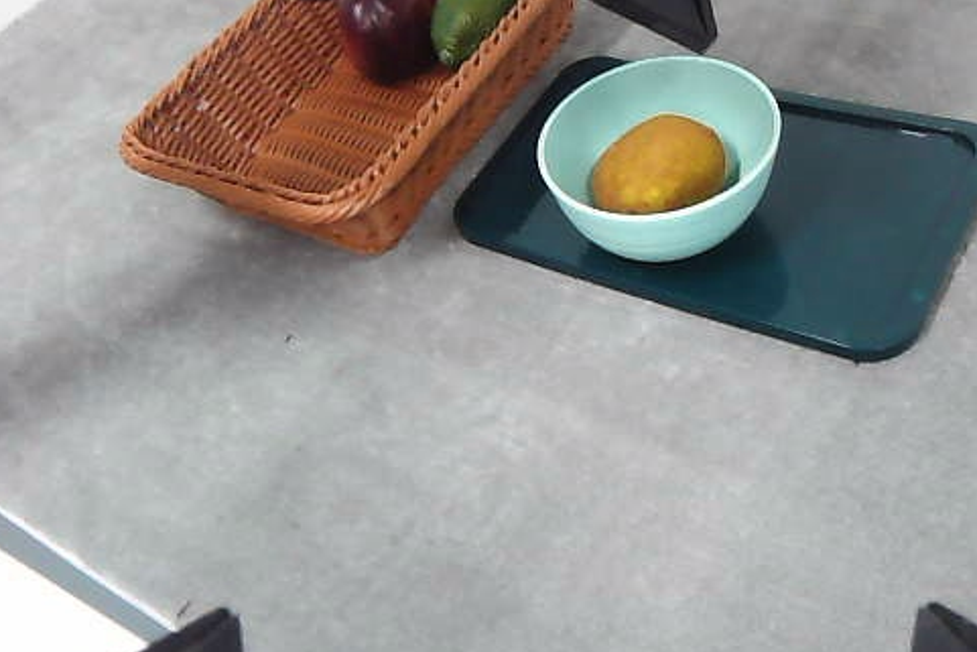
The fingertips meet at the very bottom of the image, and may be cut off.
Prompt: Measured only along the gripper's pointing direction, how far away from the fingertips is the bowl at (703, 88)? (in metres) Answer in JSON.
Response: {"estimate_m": 0.404}

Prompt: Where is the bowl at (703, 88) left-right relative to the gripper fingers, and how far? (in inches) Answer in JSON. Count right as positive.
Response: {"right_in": 2.6}

